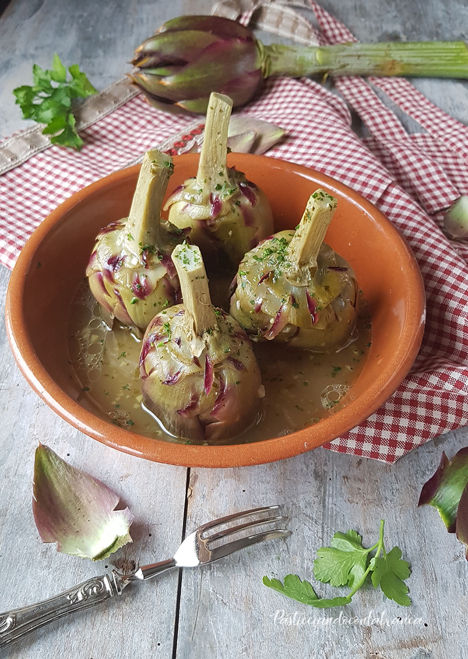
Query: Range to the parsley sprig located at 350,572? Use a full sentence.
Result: The parsley sprig located at 350,572 lies at roughly 20.4 inches from the camera.
